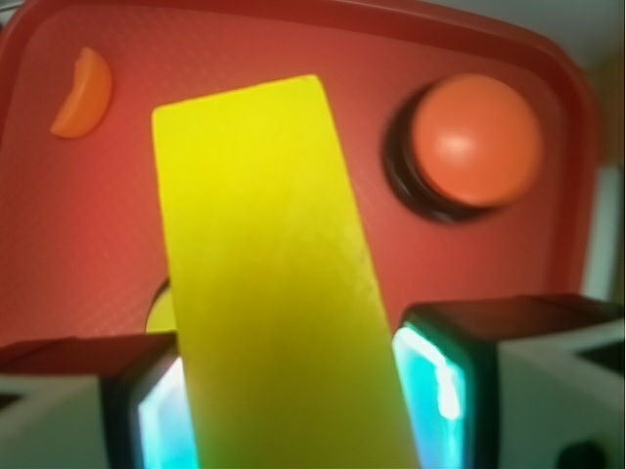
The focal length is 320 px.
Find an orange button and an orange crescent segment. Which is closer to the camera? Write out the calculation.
Orange button: pixel (474, 129), depth ~ 16.0 cm
Orange crescent segment: pixel (83, 107), depth ~ 18.5 cm
Depths: 16.0 < 18.5
Closer to the camera: orange button
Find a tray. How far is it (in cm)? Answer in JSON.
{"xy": [83, 264], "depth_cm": 20.0}
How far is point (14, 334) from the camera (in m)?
0.202
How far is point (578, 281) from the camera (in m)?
0.187
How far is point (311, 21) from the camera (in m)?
0.195
